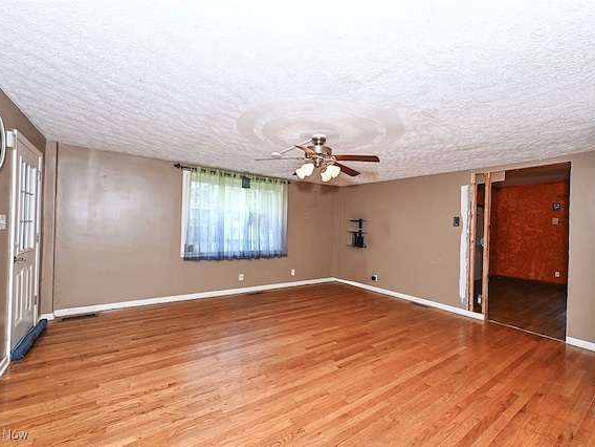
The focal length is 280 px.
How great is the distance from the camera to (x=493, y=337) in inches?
137

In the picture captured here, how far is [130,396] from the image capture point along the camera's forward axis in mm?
2172

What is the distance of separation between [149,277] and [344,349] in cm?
325

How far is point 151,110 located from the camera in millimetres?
2539

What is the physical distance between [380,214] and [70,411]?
5.28 meters

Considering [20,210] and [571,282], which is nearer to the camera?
[20,210]

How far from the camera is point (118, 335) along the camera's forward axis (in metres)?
3.31

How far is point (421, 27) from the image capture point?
4.47 ft

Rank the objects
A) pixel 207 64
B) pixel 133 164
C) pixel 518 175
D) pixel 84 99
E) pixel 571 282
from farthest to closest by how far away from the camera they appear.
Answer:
1. pixel 518 175
2. pixel 133 164
3. pixel 571 282
4. pixel 84 99
5. pixel 207 64

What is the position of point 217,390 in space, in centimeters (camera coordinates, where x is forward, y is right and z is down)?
(227, -64, 134)

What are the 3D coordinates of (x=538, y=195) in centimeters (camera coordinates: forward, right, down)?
(670, 590, -68)

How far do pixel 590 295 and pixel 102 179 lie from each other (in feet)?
21.6

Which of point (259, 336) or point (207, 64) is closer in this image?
point (207, 64)

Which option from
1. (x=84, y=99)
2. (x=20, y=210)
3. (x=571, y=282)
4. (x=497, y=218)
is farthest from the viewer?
(x=497, y=218)

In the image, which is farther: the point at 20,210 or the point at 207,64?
the point at 20,210

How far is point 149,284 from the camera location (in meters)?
4.52

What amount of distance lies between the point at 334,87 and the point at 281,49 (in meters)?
0.52

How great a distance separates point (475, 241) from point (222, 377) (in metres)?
4.24

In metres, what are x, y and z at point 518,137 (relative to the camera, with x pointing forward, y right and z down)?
(2.90, 2.33, -0.90)

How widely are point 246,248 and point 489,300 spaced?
4.67 m

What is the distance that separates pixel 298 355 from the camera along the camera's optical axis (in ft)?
9.54

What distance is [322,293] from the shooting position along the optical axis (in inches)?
219

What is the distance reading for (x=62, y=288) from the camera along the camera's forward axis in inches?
155
